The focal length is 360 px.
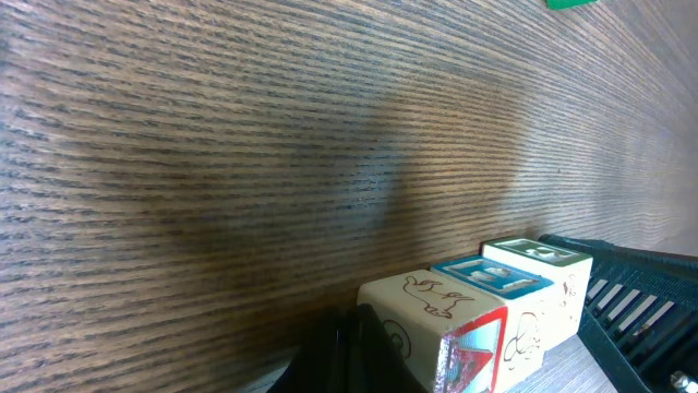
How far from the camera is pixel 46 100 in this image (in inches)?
2.18

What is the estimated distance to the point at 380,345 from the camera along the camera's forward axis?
6.9 cm

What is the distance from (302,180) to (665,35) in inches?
12.19

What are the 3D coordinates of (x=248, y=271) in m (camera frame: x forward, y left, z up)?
(0.082, 0.023, -0.017)

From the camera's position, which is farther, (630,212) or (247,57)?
(630,212)

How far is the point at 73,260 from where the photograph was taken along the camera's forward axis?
61mm

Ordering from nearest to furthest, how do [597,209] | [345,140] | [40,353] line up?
[40,353] < [345,140] < [597,209]

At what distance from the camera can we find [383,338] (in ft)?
0.235

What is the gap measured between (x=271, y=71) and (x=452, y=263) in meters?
0.090

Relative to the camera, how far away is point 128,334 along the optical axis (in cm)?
6.8

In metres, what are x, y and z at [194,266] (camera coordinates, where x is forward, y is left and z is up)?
(0.074, 0.033, -0.015)

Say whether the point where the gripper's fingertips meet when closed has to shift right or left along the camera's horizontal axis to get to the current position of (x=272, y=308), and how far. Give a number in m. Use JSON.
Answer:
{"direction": "left", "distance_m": 0.018}

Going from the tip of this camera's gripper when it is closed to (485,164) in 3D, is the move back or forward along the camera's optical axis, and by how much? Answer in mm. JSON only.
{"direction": "forward", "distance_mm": 40}

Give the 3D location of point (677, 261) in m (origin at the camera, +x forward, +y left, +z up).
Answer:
(0.133, -0.125, -0.025)

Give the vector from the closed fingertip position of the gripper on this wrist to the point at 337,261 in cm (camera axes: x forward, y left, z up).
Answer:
(0.2, 0.2, 1.6)

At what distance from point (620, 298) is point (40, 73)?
0.613 feet

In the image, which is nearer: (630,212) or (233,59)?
(233,59)

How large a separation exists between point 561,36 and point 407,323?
146mm

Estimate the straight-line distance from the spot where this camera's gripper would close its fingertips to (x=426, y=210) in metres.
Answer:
0.046

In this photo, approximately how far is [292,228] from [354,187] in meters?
0.021

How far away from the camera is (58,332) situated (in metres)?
0.061

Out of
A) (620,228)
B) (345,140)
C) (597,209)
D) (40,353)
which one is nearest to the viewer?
(40,353)

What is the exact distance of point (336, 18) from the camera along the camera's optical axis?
0.277 feet

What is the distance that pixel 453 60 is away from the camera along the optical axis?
11.3 centimetres

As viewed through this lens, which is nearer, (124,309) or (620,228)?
(124,309)

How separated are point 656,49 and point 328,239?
0.946 feet

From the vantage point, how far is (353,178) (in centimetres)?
9.6
